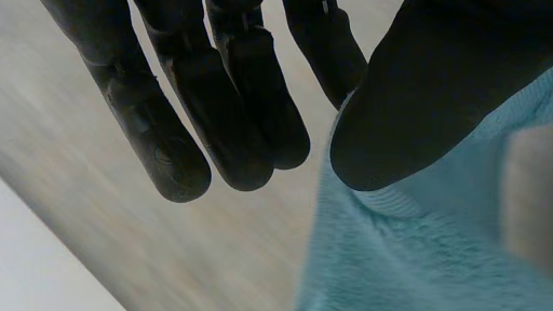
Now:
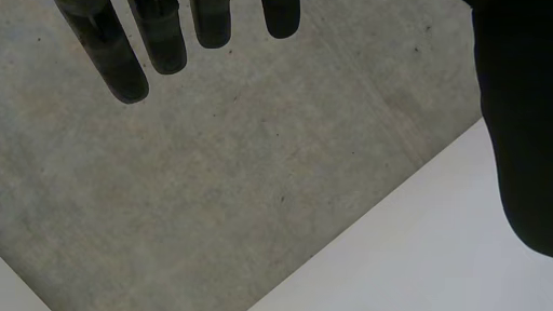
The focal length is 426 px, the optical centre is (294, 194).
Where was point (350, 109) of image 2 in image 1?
out of view
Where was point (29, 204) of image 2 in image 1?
out of view
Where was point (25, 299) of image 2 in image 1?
out of view
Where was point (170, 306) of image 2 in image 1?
out of view
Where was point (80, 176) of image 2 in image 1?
[261, 284]
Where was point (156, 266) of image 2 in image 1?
out of view
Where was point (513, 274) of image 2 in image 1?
out of view
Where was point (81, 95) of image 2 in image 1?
[253, 198]
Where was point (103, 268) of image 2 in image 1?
out of view
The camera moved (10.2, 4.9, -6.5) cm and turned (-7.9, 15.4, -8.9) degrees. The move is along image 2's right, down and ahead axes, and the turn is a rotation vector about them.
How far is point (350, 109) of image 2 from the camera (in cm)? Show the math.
Match in image 1: out of view, so can't triangulate
Estimated depth ≈ 65.3 cm
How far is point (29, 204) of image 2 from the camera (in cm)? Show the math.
Match in image 1: out of view, so can't triangulate
Estimated depth ≈ 59.3 cm
